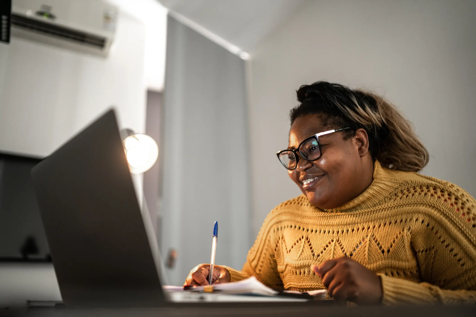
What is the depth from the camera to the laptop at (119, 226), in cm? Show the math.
Edge pixels: (109, 109), (304, 302)
Physical size parallel to the image plane ≈ 36.8 cm
Size in the image = √((304 - 109)² + (302 - 109)²) = 274 px
Focal length ≈ 350 px
Distance from the camera = focal length × physical size / size in the image = 350 × 36.8 / 274 = 47.0 cm
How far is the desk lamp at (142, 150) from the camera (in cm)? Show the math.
Edge pixels: (132, 131), (132, 174)
Physical size parallel to the image plane ≈ 20.9 cm
Size in the image = 174 - 131 = 43 px
Distance from the camera = focal length × physical size / size in the image = 350 × 20.9 / 43 = 170.1 cm
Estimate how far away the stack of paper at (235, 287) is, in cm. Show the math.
Edge pixels: (164, 285), (327, 293)
Physical size parallel to the image plane ≈ 22.1 cm
Size in the image = √((327 - 164)² + (293 - 285)²) = 163 px
Distance from the camera = focal length × physical size / size in the image = 350 × 22.1 / 163 = 47.5 cm
